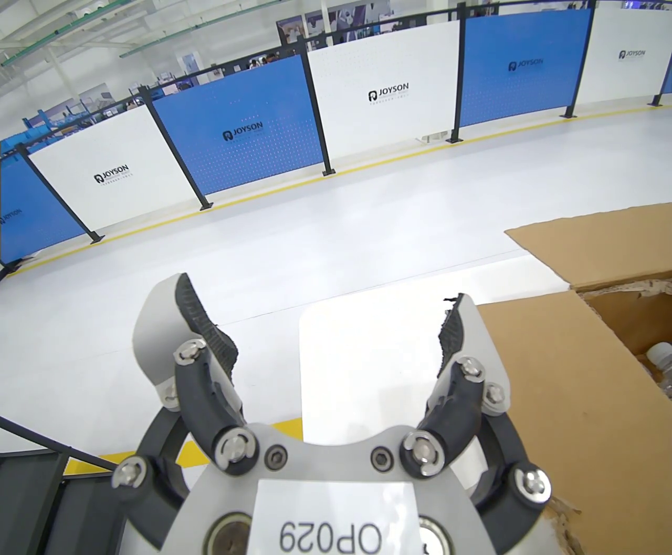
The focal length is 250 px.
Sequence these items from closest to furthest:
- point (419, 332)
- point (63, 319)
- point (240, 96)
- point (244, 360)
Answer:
1. point (419, 332)
2. point (244, 360)
3. point (63, 319)
4. point (240, 96)

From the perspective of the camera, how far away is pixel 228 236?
85.34 inches

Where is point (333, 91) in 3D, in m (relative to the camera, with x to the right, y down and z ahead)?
(0.074, -1.771, 2.280)

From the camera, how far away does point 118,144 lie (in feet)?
7.502

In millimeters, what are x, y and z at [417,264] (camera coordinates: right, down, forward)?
(534, -102, 1456)

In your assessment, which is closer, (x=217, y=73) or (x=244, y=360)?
(x=244, y=360)

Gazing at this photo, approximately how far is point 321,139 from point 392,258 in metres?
1.704

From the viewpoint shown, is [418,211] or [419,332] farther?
[418,211]

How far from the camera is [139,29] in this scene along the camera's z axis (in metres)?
5.793

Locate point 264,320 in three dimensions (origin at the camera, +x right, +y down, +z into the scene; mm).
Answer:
(-332, 211, 1377)

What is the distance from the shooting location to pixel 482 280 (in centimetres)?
48.8

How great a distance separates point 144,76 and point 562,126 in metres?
9.262

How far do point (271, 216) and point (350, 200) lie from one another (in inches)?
28.25

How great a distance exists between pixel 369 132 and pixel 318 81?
0.683 m

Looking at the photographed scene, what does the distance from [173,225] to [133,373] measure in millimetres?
1768

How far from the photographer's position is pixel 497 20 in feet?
6.734

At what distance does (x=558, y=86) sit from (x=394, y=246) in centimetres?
297.4

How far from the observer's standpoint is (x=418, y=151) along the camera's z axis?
2709 mm

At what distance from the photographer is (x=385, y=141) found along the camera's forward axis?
262.3 cm

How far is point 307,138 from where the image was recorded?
8.250ft

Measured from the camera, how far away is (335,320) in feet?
1.583

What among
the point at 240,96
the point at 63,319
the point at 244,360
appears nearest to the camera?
the point at 244,360

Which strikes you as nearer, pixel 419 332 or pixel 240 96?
pixel 419 332
